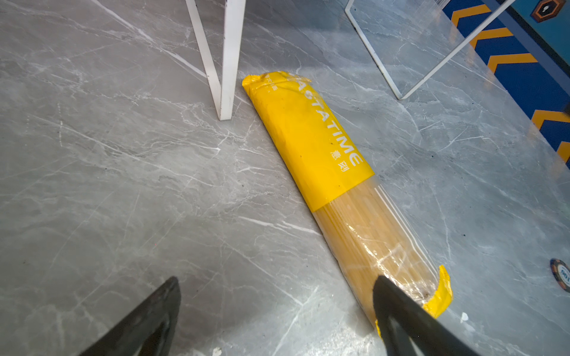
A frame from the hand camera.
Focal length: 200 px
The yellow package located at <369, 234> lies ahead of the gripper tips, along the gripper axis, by 0.07 m.
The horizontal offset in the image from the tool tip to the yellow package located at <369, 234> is 0.08 m right.
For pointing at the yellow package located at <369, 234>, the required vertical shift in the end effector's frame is down.
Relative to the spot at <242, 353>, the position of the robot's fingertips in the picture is higher.
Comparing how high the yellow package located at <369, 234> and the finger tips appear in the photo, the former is higher.
